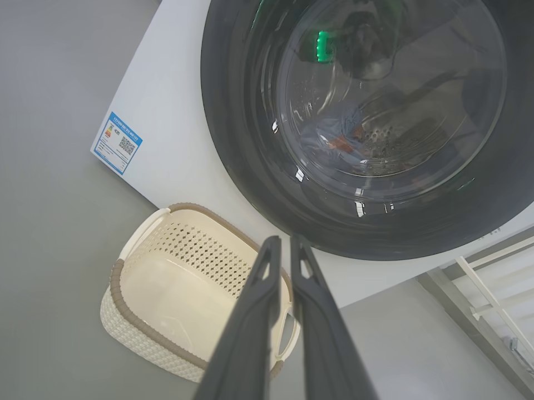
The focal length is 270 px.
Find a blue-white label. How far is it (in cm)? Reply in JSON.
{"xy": [119, 142], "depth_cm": 48.8}
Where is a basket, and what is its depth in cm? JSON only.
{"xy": [188, 256], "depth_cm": 55.1}
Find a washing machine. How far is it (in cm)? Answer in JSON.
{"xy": [389, 128], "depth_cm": 39.9}
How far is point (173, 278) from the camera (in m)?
0.533
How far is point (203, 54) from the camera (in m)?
0.353
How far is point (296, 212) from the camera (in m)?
0.455
